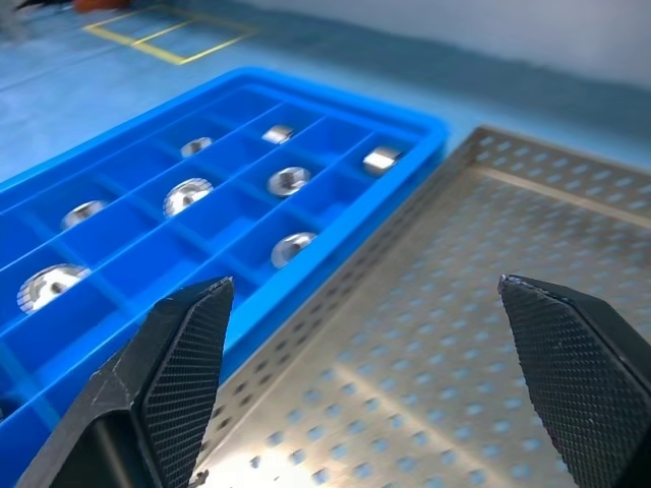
Distance from point (48,120) to point (412,208)? I need it in inches.
Answer: 19.6
Distance from point (70,326) to point (373,202)? I need it in inches.
Answer: 8.1
Distance from point (18,243) to point (300,326)? I need it in inches.
Answer: 8.8
Work out how far point (70,326) is from the camera's viewpoint. I need it in inches.
Answer: 9.7
Point (373,202) or point (48,120): which one is nearer the camera?
Answer: point (373,202)
Given point (18,243) and point (300,326), return the one closer to the camera.
Answer: point (300,326)
distance camera point (412,208)
I need it in inches.
Answer: 12.3
Judge whether point (624,192) lies more than 8 inches away from the camera. True or false?
Answer: True
